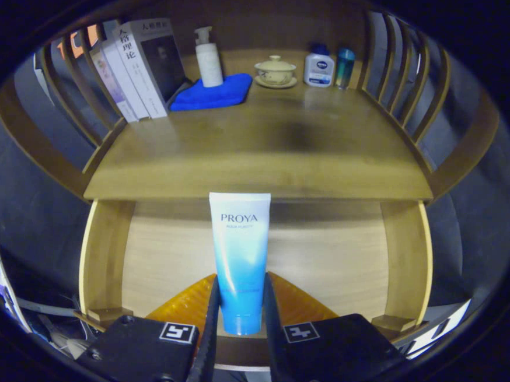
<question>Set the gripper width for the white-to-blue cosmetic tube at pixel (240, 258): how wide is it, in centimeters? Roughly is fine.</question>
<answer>3 centimeters</answer>
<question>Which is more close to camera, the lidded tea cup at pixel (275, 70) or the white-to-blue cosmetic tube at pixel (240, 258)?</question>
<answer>The white-to-blue cosmetic tube</answer>
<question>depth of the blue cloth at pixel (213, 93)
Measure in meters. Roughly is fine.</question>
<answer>0.29 meters</answer>
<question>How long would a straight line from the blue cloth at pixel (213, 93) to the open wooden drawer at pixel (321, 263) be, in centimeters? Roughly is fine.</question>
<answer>39 centimeters</answer>
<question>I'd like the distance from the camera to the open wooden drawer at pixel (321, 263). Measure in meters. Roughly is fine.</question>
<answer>0.26 meters</answer>
